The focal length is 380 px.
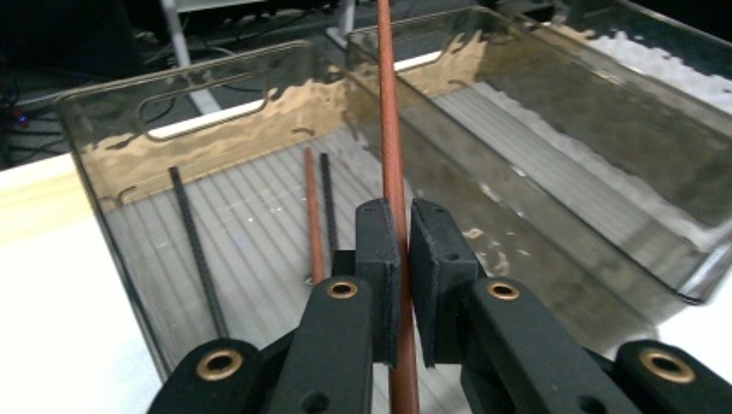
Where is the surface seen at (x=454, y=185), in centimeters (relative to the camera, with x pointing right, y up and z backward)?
(4.7, 1.2, -20.0)

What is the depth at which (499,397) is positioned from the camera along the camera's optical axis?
0.199 feet

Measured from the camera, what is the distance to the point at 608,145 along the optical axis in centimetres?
30.8

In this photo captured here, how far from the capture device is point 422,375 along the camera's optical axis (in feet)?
0.638

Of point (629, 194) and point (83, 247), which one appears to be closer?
point (83, 247)

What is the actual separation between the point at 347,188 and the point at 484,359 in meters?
0.215

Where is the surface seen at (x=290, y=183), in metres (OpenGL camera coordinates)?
(-0.054, 0.017, -0.272)

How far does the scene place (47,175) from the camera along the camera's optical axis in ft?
0.841

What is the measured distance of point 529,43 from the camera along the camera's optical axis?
1.077ft

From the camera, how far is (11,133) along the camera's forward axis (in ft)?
4.010

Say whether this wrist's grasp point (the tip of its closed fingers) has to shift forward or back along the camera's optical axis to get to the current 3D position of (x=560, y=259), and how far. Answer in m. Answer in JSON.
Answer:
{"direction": "forward", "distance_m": 0.051}

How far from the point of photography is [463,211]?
0.203 meters

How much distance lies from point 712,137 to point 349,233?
0.834 feet

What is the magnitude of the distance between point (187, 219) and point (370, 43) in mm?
186

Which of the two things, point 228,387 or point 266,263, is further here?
point 266,263

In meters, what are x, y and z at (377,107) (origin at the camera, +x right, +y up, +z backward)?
(0.007, 0.061, -0.230)

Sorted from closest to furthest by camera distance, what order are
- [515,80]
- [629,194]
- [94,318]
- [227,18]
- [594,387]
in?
[594,387] → [94,318] → [629,194] → [515,80] → [227,18]

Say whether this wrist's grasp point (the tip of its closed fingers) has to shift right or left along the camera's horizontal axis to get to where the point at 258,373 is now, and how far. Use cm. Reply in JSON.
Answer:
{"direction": "left", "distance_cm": 2.5}

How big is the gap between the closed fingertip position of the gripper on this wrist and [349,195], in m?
0.159

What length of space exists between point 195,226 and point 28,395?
11.1cm

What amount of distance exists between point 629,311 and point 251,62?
0.804 ft

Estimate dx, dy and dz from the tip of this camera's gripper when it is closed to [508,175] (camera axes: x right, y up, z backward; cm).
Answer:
(6.6, 2.4, -8.4)

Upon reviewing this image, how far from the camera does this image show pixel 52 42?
114.0 cm

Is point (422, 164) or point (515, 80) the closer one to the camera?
point (422, 164)

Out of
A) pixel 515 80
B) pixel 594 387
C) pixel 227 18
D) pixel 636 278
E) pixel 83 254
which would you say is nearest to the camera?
pixel 594 387

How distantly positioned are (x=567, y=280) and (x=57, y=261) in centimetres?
27.3

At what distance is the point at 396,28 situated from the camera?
299 mm
